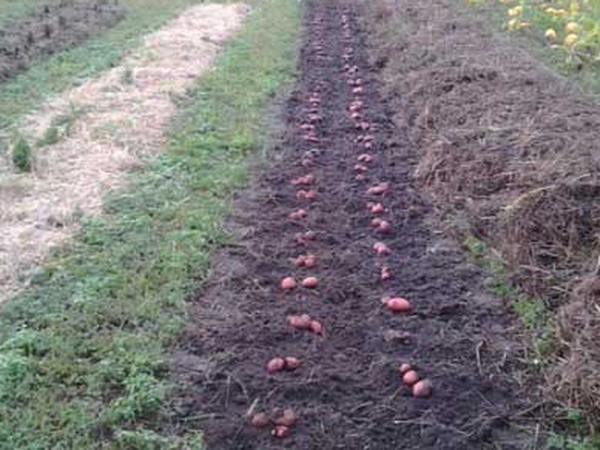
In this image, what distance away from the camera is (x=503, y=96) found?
6760 mm

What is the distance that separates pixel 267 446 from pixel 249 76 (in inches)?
248

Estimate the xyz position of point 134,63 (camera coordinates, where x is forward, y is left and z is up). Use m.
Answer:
(9.44, 2.16, 2.11)

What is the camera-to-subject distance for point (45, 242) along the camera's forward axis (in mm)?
5130

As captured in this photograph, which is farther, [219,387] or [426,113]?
[426,113]

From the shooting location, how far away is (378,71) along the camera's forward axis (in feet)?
30.8

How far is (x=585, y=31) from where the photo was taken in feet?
33.4

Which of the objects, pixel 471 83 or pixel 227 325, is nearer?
pixel 227 325

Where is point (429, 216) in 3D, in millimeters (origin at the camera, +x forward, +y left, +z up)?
(5720, -1037, 69)

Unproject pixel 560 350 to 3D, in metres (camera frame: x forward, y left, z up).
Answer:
(4.01, -1.46, -0.70)

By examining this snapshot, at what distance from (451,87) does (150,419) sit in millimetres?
5181

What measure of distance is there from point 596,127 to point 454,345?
2.84 metres

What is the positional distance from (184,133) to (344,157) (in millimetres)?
1647

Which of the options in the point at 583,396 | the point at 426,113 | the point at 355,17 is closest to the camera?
the point at 583,396

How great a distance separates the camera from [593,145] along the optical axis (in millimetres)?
5350

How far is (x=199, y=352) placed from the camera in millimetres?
4106

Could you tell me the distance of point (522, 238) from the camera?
4.88m

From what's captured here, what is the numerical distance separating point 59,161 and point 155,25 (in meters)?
5.86

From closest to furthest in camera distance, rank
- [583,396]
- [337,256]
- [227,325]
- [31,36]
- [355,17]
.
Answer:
[583,396], [227,325], [337,256], [31,36], [355,17]

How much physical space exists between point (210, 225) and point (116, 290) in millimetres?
1021

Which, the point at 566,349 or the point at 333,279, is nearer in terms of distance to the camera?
the point at 566,349

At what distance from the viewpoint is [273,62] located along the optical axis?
9638mm

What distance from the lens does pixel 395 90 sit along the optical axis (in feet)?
27.6
